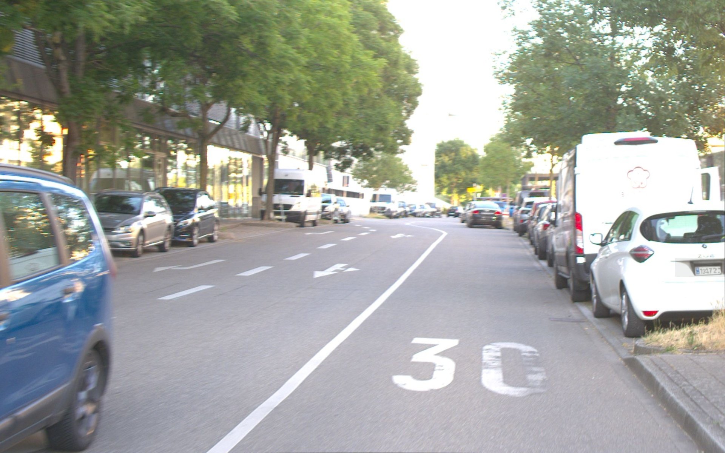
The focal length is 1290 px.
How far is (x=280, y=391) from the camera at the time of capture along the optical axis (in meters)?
10.8

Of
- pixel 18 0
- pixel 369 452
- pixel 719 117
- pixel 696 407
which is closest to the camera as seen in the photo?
pixel 369 452

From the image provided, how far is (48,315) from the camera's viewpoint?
6771 mm

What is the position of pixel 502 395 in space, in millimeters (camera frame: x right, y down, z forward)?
(1205, 1457, 10948)

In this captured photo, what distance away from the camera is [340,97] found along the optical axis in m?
40.8

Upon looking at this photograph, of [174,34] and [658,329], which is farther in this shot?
[174,34]

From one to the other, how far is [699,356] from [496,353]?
7.55ft

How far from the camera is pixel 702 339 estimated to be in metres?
13.3

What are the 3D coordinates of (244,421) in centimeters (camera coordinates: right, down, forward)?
(-83, 142, 928)

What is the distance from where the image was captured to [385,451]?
27.2ft

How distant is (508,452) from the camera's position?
8458 millimetres

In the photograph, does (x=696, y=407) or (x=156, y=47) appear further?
(x=156, y=47)

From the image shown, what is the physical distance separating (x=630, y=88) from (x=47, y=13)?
1213cm

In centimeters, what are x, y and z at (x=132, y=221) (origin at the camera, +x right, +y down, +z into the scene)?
(-515, -2, 2926)

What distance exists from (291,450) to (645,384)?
15.6 feet

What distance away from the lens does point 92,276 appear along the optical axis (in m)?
7.56

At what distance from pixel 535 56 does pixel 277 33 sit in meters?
5.07

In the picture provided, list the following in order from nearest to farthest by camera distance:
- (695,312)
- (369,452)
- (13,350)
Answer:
(13,350), (369,452), (695,312)

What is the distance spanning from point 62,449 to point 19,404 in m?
1.14

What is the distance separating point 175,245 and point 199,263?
83.1 inches

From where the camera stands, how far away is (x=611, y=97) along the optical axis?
23945 millimetres

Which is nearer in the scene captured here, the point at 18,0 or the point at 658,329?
the point at 658,329

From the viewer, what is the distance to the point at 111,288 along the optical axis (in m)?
7.78
